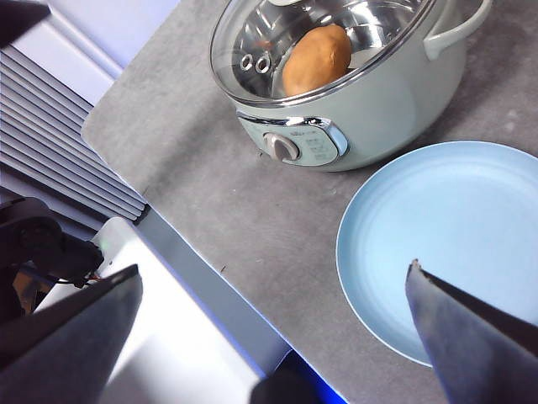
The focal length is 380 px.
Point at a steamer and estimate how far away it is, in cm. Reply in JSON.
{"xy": [353, 100], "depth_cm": 32.0}
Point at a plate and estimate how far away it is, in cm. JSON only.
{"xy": [454, 245], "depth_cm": 33.6}
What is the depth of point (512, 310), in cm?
29.4
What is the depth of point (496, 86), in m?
0.388
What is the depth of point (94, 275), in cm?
55.0
